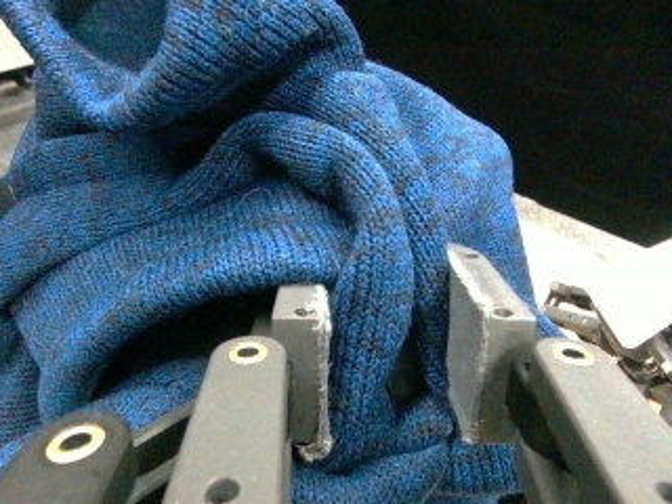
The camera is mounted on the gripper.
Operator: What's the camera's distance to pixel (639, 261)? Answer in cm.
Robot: 28.5cm
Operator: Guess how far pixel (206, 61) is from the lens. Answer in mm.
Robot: 83mm
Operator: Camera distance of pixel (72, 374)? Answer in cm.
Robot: 8.7cm
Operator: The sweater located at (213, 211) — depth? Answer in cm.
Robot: 9.6cm
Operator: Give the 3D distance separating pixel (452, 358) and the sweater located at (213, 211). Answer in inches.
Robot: 2.3in
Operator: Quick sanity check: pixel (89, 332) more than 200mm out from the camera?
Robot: no
